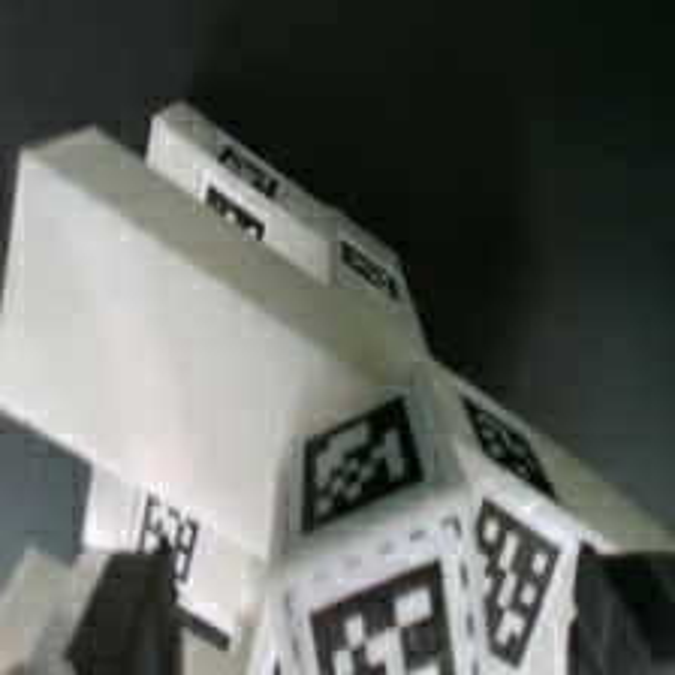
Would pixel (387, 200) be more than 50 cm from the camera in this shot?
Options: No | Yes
No
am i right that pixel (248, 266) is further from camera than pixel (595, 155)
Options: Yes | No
No
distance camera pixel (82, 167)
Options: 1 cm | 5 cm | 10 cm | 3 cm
10 cm
